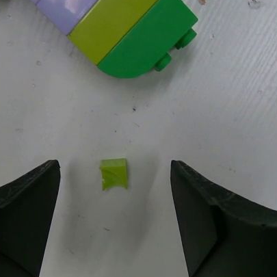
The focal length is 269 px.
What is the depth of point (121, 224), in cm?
18.2
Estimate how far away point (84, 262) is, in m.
0.191
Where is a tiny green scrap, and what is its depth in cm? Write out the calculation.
Pixel: (114, 173)
Opposite edges: (112, 158), (115, 186)
Size in pixels = √((115 - 112)² + (186 - 158)²) = 28 px
Real size ≈ 1.7 cm
Distance = focal length · real size / size in pixels = 269 · 1.7 / 28 = 16.3 cm
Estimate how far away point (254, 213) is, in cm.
7.5
